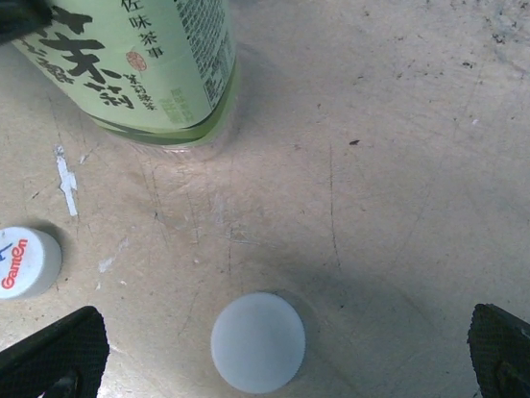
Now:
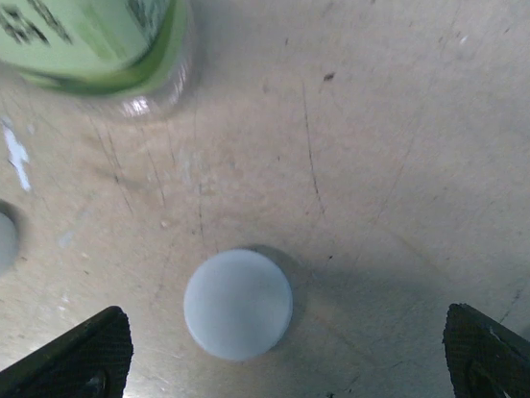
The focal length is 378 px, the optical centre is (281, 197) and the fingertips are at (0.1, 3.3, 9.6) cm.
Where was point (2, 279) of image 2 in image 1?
[45, 296]
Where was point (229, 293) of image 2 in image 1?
[252, 332]
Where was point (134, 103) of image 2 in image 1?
[181, 149]
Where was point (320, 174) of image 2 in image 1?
[339, 230]
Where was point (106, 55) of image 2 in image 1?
[177, 120]
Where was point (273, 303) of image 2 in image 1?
[288, 344]
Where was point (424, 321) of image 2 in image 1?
[419, 372]
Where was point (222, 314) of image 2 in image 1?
[244, 350]
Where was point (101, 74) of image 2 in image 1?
[167, 131]
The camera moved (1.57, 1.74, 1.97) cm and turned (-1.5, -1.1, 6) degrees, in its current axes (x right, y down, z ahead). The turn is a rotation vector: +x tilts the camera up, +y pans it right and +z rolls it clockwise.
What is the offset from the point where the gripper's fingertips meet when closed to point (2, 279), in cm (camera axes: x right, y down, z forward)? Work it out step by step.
Same point in image 1: (45, 296)
Lens distortion: small
Without the rotation = (45, 296) rotated by (1.5, 1.1, -6) degrees = (67, 308)
Shift in x = 67 - 2 = 65 px
Pixels from centre = 67 - 281 = -214 px
Depth = (focal length * move right - pixels from centre * move ahead) / shift = (378 * 1.57 - (-214) * 1.97) / 65 = (593.46 - (-421.58)) / 65 = 1015.04 / 65 = 15.6 cm
Right of the camera ~ -11.7 cm
Down from the camera ~ 3.4 cm
From the fingertips = (right, down, depth) - fingertips = (-11.7, 3.4, 15.6) - (0.1, 3.3, 9.6) = (-11.8, 0.1, 6.0) cm
Is that point where the fingertips would close? no
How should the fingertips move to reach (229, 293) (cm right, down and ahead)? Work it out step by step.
Same point in image 1: (252, 332)
Lens distortion: small
Without the rotation = (252, 332) rotated by (1.5, 1.1, -6) degrees = (273, 323)
Shift in x = 273 - 229 = 44 px
Pixels from centre = 273 - 281 = -8 px
Depth = (focal length * move right - pixels from centre * move ahead) / shift = (378 * 1.57 - (-8) * 1.97) / 44 = (593.46 - (-15.76)) / 44 = 609.22 / 44 = 13.8 cm
Right of the camera = (x - centre x) * depth / focal length = (229 - 281) * 13.8 / 378 = -1.9 cm
Down from the camera = (y - centre y) * depth / focal length = (293 - 197) * 13.8 / 378 = 3.5 cm
From the fingertips = (right, down, depth) - fingertips = (-1.9, 3.5, 13.8) - (0.1, 3.3, 9.6) = (-2.0, 0.2, 4.2) cm
Is that point where the fingertips would close? no
